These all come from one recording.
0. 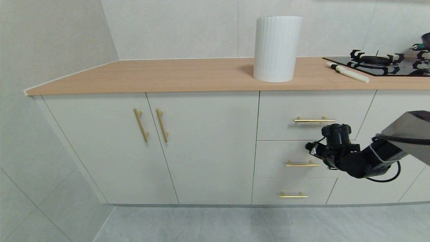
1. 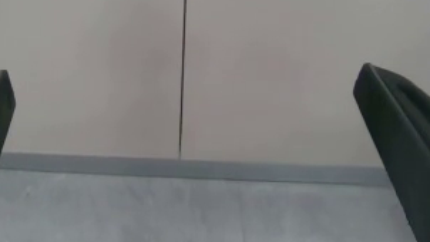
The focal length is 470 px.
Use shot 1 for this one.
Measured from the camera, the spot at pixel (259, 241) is 36.2 in away.
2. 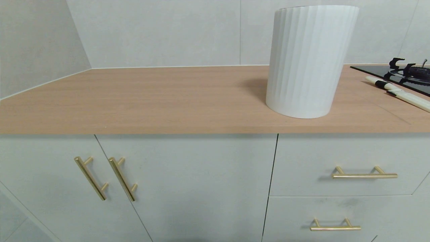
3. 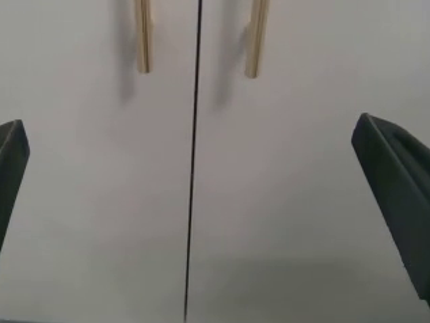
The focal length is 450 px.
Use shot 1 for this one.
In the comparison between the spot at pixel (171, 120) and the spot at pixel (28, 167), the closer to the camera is the spot at pixel (171, 120).
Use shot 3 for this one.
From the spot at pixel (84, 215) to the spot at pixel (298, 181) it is 8.9 in.
